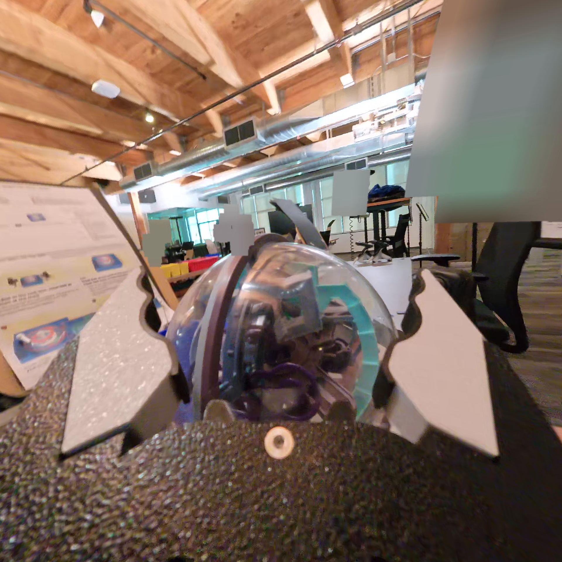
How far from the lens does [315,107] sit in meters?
3.453

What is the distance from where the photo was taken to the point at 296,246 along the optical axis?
0.165 m

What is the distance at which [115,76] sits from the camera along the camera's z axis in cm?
298.4

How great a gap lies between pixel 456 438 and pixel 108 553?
7.1 cm

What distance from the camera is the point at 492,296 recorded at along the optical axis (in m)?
1.084

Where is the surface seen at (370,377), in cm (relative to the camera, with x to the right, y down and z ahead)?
(5.1, 5.5, 13.3)

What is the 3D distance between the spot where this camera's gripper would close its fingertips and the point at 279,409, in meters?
0.086

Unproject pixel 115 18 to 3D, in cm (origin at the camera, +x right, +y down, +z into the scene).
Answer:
(-170.8, -270.9, 242.9)

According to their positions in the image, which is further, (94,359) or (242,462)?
(94,359)

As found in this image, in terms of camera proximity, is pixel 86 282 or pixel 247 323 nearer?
pixel 247 323

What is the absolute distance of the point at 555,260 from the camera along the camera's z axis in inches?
151.04

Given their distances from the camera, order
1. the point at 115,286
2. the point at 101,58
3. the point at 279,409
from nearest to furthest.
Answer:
the point at 279,409, the point at 115,286, the point at 101,58

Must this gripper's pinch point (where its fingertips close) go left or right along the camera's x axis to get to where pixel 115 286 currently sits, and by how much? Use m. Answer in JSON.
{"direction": "left", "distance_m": 0.383}

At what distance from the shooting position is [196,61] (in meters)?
3.231

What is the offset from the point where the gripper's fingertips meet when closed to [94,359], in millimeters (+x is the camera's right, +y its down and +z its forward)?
(-57, 38, -81)

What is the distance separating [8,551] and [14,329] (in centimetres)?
54.1

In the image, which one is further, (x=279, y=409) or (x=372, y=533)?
(x=279, y=409)

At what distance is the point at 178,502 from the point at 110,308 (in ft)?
0.247

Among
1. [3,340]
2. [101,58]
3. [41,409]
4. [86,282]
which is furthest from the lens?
[101,58]

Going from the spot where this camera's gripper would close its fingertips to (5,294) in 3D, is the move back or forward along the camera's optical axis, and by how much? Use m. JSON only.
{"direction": "forward", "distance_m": 0.258}

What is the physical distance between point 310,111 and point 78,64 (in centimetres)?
284.6

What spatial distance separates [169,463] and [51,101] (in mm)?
5414

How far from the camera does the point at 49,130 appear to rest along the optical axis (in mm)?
4341

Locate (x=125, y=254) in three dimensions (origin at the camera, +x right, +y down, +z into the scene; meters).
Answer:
(-0.396, -0.068, 0.601)

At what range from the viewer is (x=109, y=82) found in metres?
2.920

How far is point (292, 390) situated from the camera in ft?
0.406

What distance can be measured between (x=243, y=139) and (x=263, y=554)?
4.630 metres
